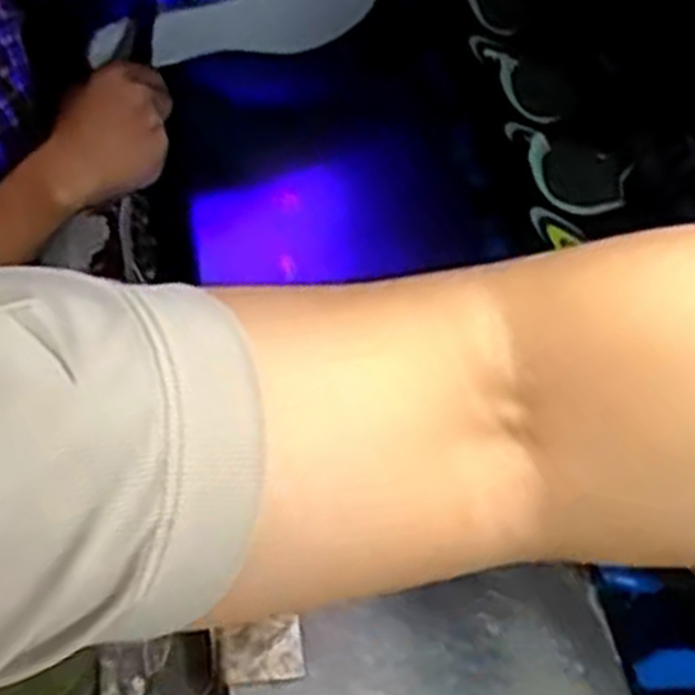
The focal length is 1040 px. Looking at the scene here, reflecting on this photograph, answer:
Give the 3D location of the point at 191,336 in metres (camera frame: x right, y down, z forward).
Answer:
(-0.036, -0.003, 0.237)

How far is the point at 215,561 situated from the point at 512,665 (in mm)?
441

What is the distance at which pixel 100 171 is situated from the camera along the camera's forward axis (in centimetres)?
70.8

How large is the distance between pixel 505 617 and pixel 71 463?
488 mm

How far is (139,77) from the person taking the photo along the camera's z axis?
0.69m

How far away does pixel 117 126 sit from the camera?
2.230 ft

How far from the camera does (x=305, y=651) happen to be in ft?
2.03

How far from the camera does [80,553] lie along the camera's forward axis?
20.9 cm

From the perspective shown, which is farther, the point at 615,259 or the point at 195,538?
the point at 615,259

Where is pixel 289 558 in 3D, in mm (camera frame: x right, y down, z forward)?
(-13, 48, 241)

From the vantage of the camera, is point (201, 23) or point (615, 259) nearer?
point (615, 259)

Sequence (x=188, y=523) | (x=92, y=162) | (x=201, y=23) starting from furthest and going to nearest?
1. (x=201, y=23)
2. (x=92, y=162)
3. (x=188, y=523)

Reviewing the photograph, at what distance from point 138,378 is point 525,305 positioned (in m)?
0.11

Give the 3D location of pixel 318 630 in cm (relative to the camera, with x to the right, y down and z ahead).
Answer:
(-1.8, 16.8, 62.6)

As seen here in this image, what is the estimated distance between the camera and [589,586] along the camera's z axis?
66.1 centimetres

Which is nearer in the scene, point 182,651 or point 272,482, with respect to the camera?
point 272,482

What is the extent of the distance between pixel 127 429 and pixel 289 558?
0.182ft

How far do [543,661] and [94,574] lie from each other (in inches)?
18.40

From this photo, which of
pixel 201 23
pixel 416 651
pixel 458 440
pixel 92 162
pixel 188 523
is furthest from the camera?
pixel 201 23

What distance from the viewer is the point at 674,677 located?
0.67 m

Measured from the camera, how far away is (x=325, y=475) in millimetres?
236

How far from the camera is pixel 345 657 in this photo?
621 millimetres

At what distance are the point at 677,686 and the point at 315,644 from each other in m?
0.24
